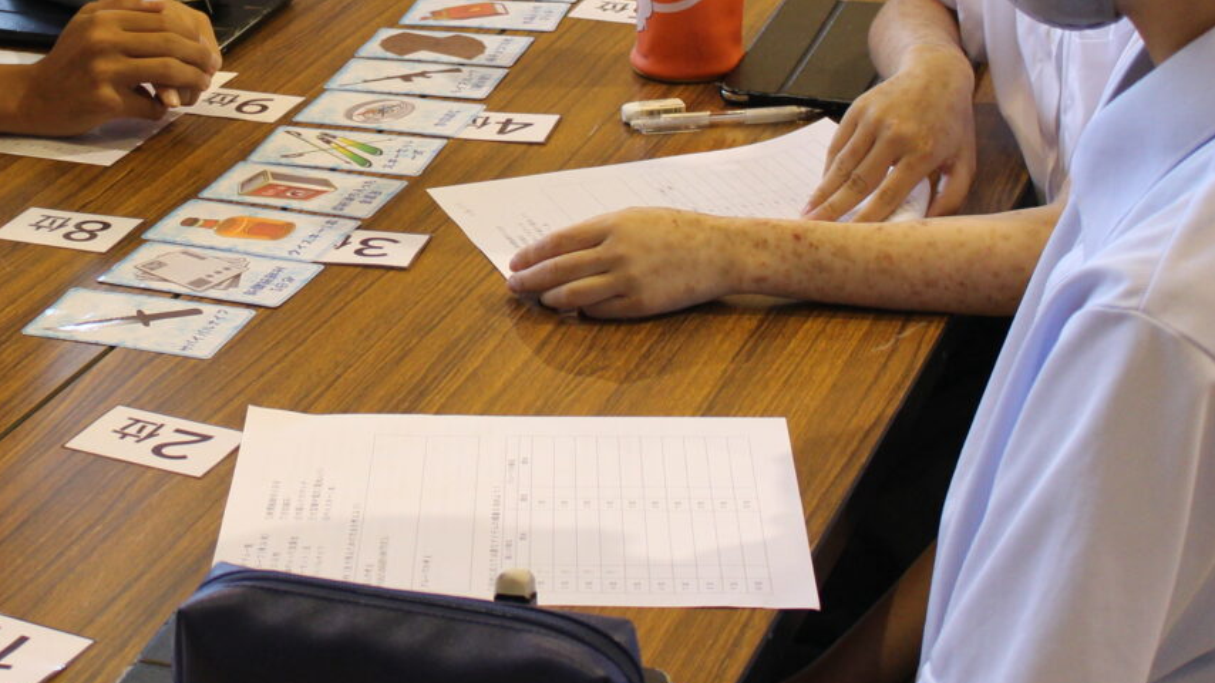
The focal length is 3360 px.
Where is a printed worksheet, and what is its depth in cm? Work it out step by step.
Pixel: (528, 507)
Edges: (231, 491), (804, 527)
Size in pixels = sqrt((804 - 231)^2 + (527 - 491)^2) = 574 px
True size ≈ 27.7 cm
Distance = focal length * true size / size in pixels = 3360 * 27.7 / 574 = 162.1 cm
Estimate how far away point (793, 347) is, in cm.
177.4
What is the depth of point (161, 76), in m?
2.06
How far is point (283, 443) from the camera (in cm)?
168.1
